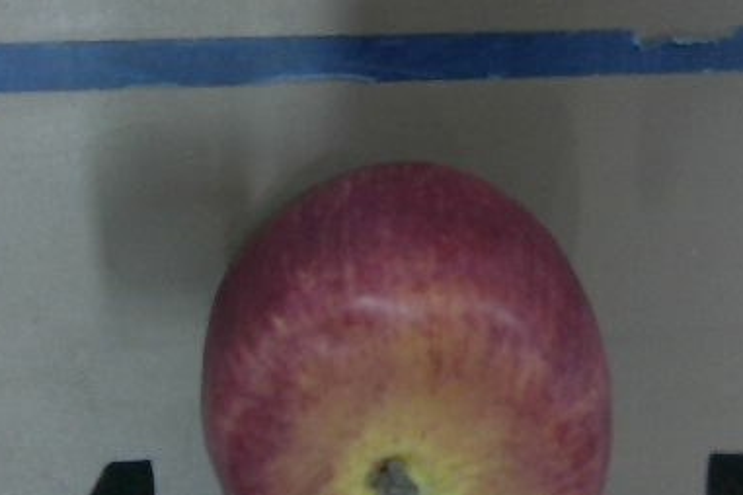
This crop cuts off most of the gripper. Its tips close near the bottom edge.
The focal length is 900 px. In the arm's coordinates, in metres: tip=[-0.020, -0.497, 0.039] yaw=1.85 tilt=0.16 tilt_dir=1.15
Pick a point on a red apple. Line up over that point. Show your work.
Red apple: pixel (408, 375)
Going straight down, the gripper lands at: (424, 477)
Error right in the picture ~ -0.005 m
Error up in the picture ~ 0.026 m
Picture right, in the arm's axes = (cos(yaw), sin(yaw)) = (cos(1.85), sin(1.85)) = (-0.276, 0.961)
Picture up, in the arm's axes = (-sin(yaw), cos(yaw)) = (-0.961, -0.276)
Move = error right * picture right + error up * picture up = -0.005 * (-0.276, 0.961) + 0.026 * (-0.961, -0.276) = (-0.024, -0.012) m
New position = tip + move = (-0.020, -0.497) + (-0.024, -0.012) = (-0.044, -0.509) m
Distance to move = sqrt((-0.024)**2 + (-0.012)**2) = 0.027 m
Lined up to begin with (within 0.02 m)? 0.027 >= 0.02, so no
